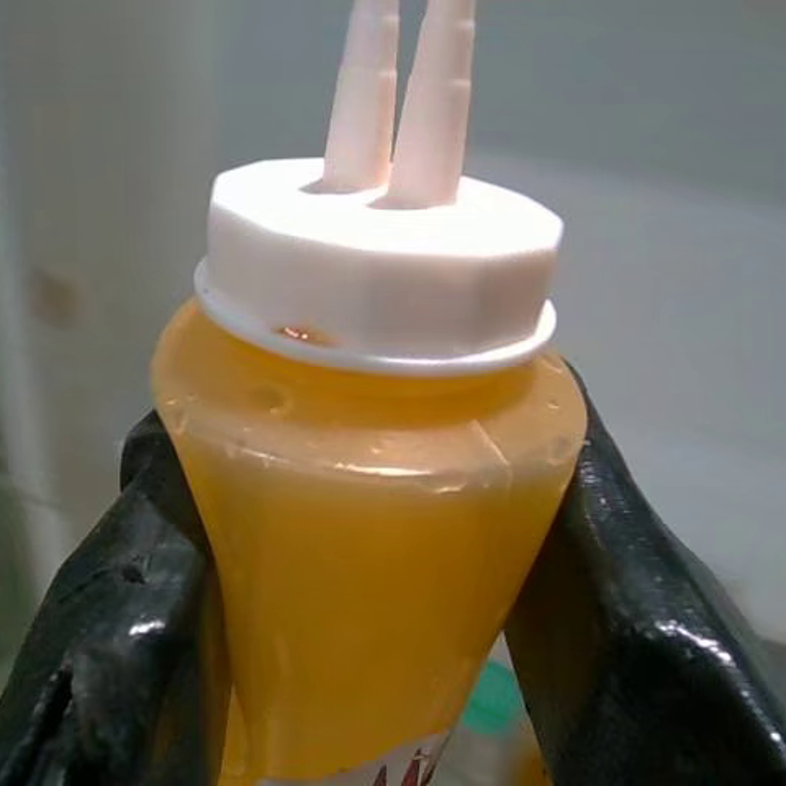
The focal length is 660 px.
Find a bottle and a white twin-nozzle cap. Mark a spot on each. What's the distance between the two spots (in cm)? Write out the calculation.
Bottle: at (372, 408), depth ≈ 5.8 cm
White twin-nozzle cap: at (364, 257), depth ≈ 5.4 cm
Gap in the image plane ≈ 1.3 cm
Depth gap = 5.8 - 5.4 = 0.4 cm
Distance = sqrt(gap in the image plane^2 + depth gap^2) = sqrt(1.3^2 + 0.4^2) = 1.4 cm
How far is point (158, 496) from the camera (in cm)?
6.3
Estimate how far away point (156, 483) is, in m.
0.064
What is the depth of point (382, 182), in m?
0.063
